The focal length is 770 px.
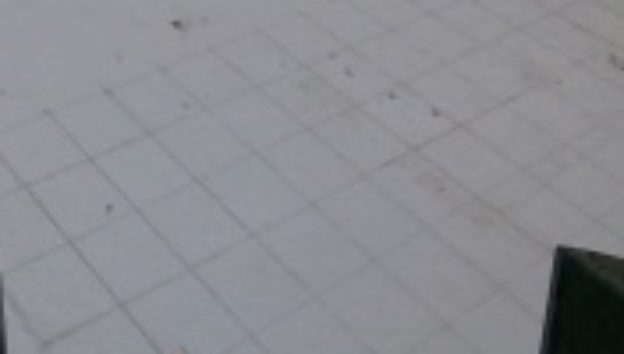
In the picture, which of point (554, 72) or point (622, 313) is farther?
point (554, 72)

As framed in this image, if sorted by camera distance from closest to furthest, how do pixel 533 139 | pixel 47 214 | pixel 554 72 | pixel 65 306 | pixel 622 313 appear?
1. pixel 622 313
2. pixel 65 306
3. pixel 47 214
4. pixel 533 139
5. pixel 554 72

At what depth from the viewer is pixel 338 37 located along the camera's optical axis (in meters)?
0.270

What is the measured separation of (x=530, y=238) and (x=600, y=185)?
3.6cm

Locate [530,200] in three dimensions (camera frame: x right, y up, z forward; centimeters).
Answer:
(5.9, -0.7, 22.3)

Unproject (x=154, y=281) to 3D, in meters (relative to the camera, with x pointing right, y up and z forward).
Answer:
(-0.038, -0.025, 0.178)

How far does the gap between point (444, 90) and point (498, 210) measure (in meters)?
0.056

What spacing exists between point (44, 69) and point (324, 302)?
11.8cm

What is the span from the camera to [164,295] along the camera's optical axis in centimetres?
17.5

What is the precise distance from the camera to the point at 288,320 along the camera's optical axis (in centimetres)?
17.6

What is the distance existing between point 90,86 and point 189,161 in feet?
0.145

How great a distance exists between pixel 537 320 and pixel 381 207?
0.049 meters

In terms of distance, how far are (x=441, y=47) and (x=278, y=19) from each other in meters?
0.057

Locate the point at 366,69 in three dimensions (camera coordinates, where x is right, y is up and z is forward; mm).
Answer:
(16, 34, 259)

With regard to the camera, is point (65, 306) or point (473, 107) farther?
point (473, 107)

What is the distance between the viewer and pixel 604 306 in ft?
0.311

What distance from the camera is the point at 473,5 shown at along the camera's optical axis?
304mm

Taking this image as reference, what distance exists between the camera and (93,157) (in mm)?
207

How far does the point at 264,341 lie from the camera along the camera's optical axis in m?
0.170

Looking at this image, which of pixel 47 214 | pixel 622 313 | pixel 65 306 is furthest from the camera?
pixel 47 214

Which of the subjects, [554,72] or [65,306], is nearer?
[65,306]

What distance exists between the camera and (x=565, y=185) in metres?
0.230

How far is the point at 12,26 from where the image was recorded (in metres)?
0.246
